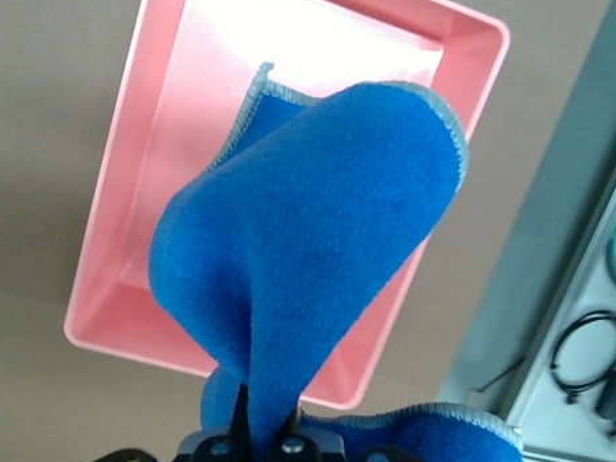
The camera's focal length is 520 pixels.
Q1. What is the true 3D distance from the royal-blue cloth located at column 315, row 255 to pixel column 481, row 437? [centimeters] Number only.
A1. 7.8

Q2. From the camera, how far is the pink bin located at column 148, row 161? [centimeters] Number only.
A2. 45.1

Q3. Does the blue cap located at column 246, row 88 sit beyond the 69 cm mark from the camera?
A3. not in view

